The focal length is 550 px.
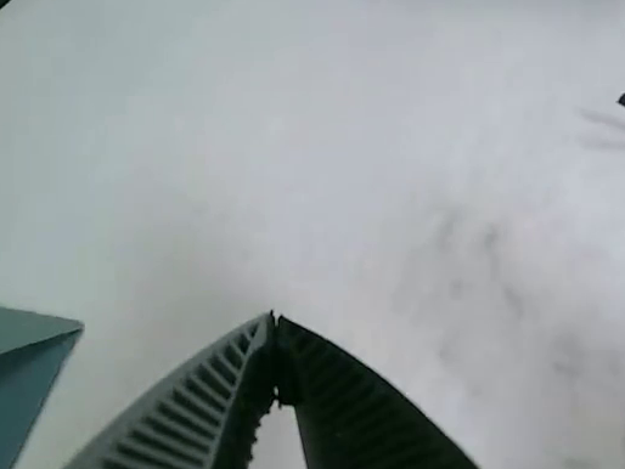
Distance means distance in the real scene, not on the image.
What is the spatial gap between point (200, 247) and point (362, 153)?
9.0 cm

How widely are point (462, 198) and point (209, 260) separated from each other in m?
0.117

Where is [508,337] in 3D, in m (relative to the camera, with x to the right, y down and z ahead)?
(0.073, 0.038, 0.205)

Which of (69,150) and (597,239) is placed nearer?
(597,239)

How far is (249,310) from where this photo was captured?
23.4 centimetres

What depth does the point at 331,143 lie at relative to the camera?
0.275 meters

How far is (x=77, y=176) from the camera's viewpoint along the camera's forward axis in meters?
0.302

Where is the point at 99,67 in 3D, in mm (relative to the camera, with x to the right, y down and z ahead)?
(-138, -108, 354)

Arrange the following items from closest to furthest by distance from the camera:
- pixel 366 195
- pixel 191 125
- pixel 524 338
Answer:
pixel 524 338 < pixel 366 195 < pixel 191 125

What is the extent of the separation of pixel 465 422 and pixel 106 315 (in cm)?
15.8

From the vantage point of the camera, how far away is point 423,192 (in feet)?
0.812

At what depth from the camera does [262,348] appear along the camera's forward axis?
11.6 centimetres

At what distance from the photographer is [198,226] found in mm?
264

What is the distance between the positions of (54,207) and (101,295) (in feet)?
0.229

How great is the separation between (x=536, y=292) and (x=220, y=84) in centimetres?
20.7

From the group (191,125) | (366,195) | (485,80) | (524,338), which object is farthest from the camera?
(191,125)

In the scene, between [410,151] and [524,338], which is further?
[410,151]

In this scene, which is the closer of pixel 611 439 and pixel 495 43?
pixel 611 439

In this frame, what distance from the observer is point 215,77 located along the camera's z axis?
323mm

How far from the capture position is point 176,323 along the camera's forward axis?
9.38 inches

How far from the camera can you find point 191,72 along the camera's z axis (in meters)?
0.330

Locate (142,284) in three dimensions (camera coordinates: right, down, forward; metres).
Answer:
(-0.078, 0.023, 0.253)
